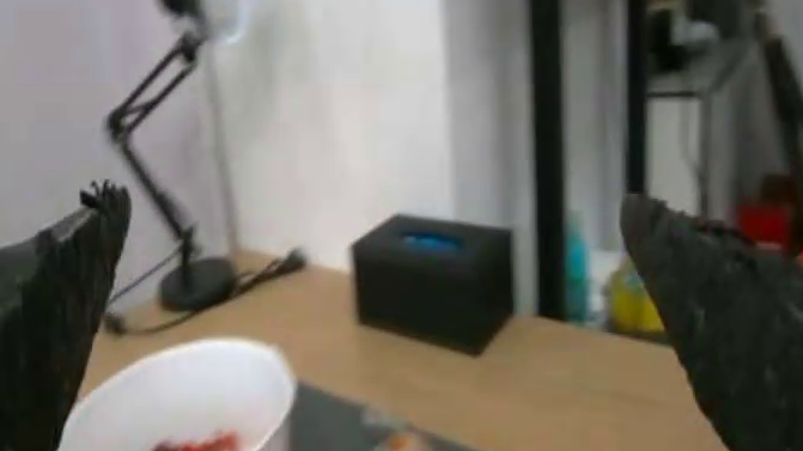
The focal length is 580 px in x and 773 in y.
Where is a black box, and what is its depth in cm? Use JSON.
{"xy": [431, 278], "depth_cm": 77.1}
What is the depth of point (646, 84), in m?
1.30
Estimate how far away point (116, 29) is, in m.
1.08
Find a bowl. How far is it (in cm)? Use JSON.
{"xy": [188, 391], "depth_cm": 67.0}
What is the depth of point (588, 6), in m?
1.13
